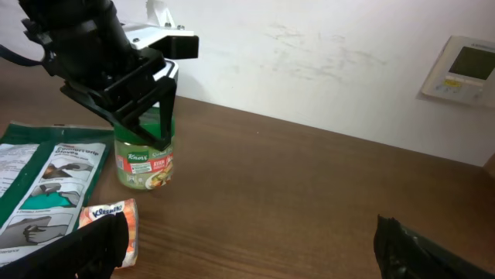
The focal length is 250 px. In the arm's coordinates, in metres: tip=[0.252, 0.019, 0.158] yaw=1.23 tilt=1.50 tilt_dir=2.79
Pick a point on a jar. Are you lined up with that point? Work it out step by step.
Jar: pixel (145, 163)
Going straight down, the gripper lands: below the image
Offset right in the image ≈ -0.098 m
Offset up in the image ≈ 0.170 m
Image right, in the arm's axes = (cos(yaw), sin(yaw)) = (cos(1.23), sin(1.23)) = (0.334, 0.942)
Image up, in the arm's axes = (-sin(yaw), cos(yaw)) = (-0.942, 0.334)
Move = offset right · image right + offset up · image up = -0.098 · (0.334, 0.942) + 0.170 · (-0.942, 0.334) = (-0.193, -0.036) m
New position = tip + move = (0.252, 0.019) + (-0.193, -0.036) = (0.059, -0.017) m
Length of the move = √((-0.193)² + (-0.036)²) = 0.196 m
Lined up (within 0.02 m)? 0.196 ≥ 0.02, so no
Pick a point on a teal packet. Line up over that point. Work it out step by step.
Teal packet: pixel (54, 156)
Going straight down, the gripper lands: below the image
Offset right in the image ≈ -0.236 m
Offset up in the image ≈ 0.213 m
Image right, in the arm's axes = (cos(yaw), sin(yaw)) = (cos(1.23), sin(1.23)) = (0.334, 0.942)
Image up, in the arm's axes = (-sin(yaw), cos(yaw)) = (-0.942, 0.334)
Move = offset right · image right + offset up · image up = -0.236 · (0.334, 0.942) + 0.213 · (-0.942, 0.334) = (-0.279, -0.151) m
New position = tip + move = (0.252, 0.019) + (-0.279, -0.151) = (-0.027, -0.132) m
Length of the move = √((-0.279)² + (-0.151)²) = 0.317 m
Lined up before the move (within 0.02 m)? 0.317 ≥ 0.02, so no
